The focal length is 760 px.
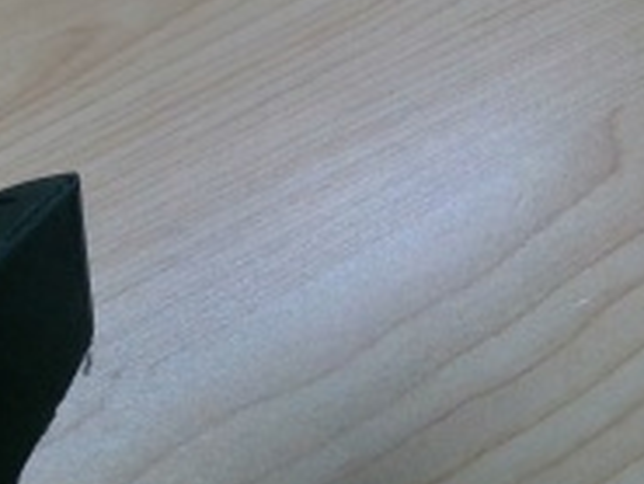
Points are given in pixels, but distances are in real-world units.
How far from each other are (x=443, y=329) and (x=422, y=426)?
0.068 feet

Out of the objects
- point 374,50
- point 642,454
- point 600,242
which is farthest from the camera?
point 374,50

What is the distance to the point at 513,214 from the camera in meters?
0.17

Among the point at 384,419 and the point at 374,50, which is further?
the point at 374,50

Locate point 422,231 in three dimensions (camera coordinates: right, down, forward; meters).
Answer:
(0.022, -0.003, 0.170)

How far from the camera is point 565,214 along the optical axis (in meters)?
0.17

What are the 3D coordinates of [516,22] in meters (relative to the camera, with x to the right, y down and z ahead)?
(0.052, -0.058, 0.198)

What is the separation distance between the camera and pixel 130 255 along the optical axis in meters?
0.17

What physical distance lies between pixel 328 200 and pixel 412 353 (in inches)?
1.57

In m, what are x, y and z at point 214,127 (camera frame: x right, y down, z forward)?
(-0.026, -0.028, 0.183)

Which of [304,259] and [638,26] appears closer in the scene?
[304,259]

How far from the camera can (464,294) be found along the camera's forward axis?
16.4 cm

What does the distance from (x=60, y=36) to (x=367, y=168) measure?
0.296ft

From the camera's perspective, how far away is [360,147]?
18.0 centimetres

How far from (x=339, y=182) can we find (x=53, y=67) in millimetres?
81

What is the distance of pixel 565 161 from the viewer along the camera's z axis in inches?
7.03

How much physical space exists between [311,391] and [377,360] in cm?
1.5

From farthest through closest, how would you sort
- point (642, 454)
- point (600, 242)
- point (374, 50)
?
point (374, 50), point (600, 242), point (642, 454)

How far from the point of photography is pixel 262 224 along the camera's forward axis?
0.17m

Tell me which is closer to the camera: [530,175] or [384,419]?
[384,419]

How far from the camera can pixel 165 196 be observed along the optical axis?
174 millimetres

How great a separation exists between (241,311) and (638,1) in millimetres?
136

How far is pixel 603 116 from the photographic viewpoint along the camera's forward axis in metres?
0.18
